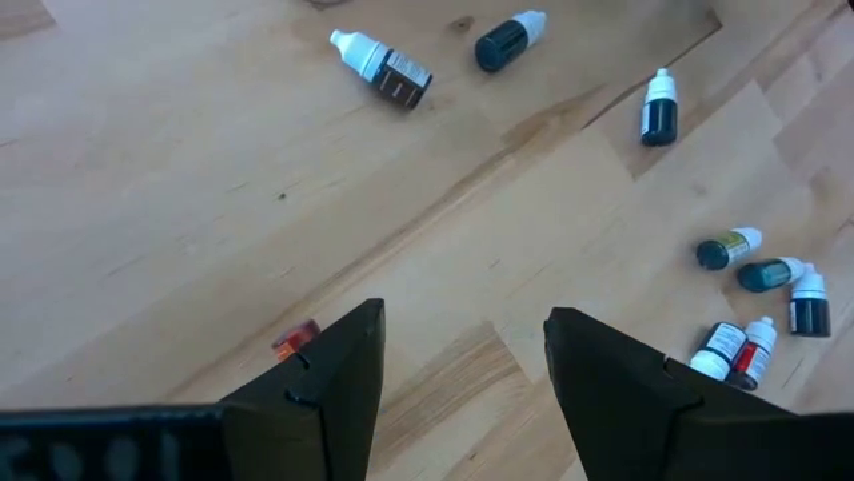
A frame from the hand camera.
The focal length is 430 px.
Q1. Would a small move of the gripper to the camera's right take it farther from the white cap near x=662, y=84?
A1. no

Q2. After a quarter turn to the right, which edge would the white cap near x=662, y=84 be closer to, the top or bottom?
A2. bottom

